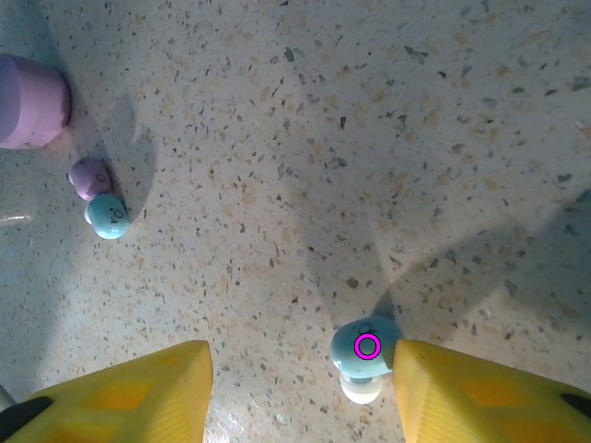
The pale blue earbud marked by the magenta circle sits 2cm from the gripper's fingertips.
